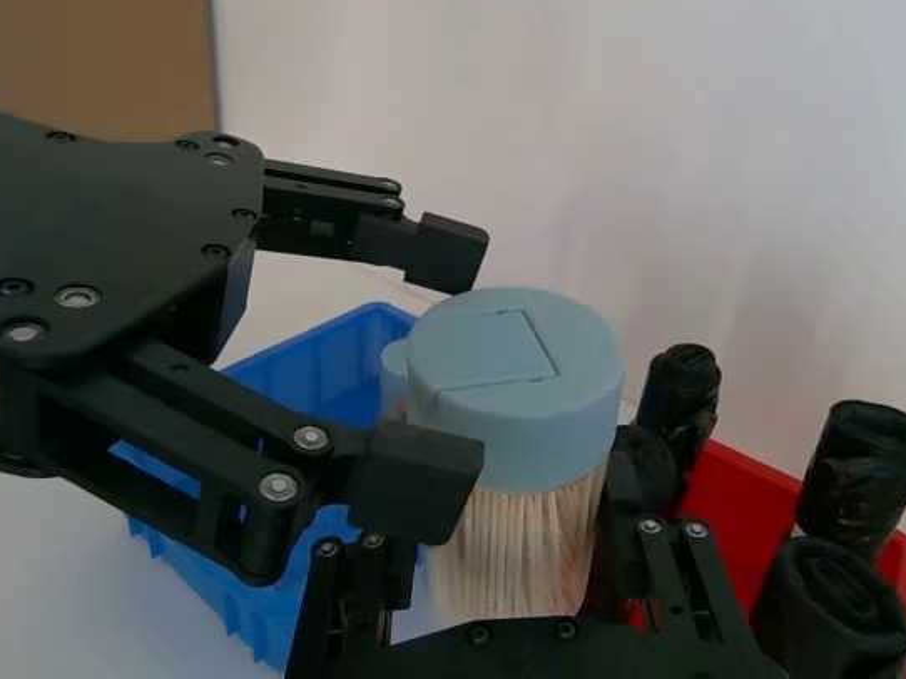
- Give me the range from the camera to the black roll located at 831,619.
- 21.6 centimetres
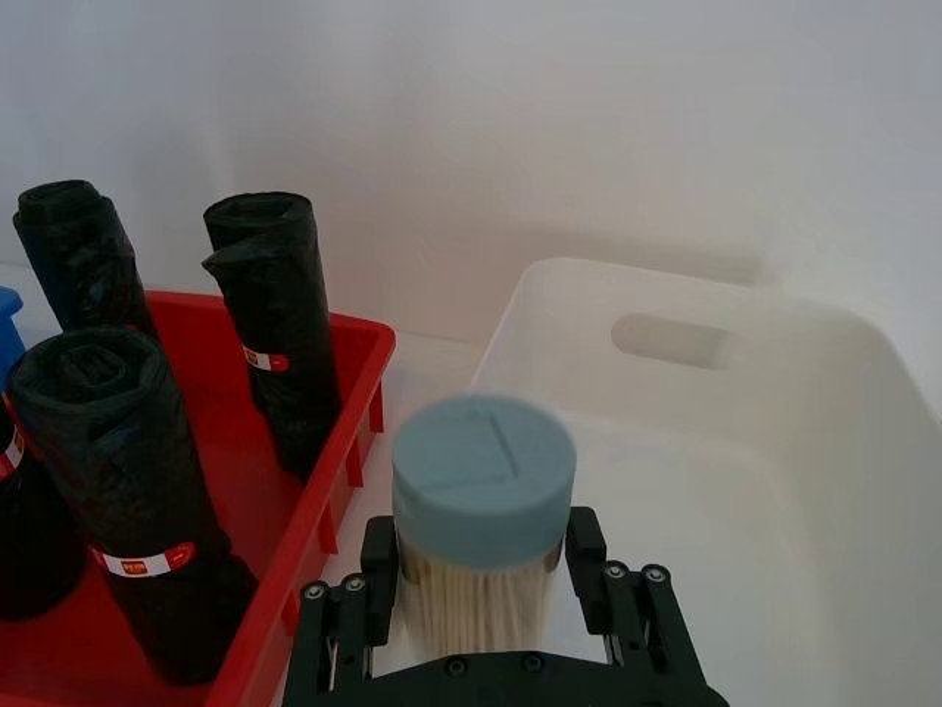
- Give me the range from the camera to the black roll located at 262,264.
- 25.4 centimetres
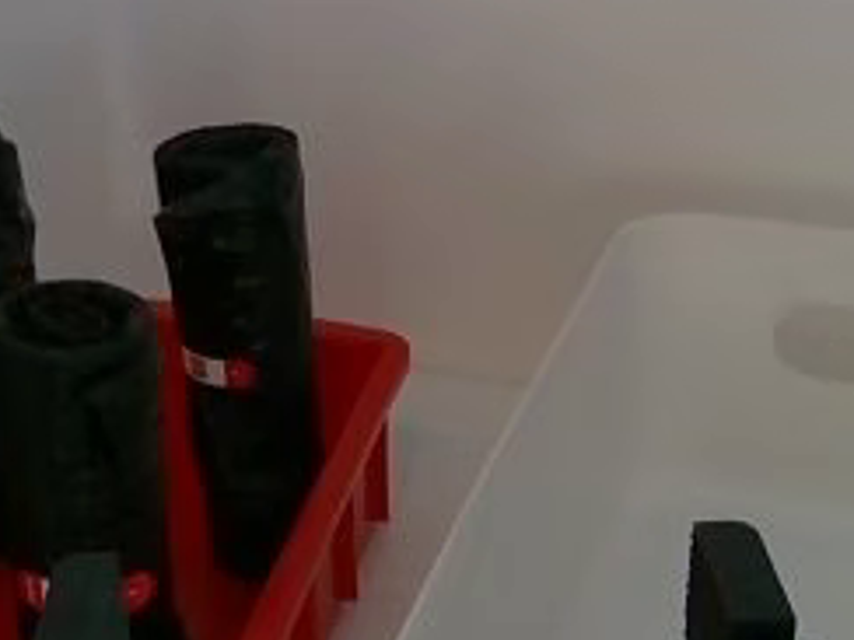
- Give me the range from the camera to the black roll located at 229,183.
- 43.1 centimetres
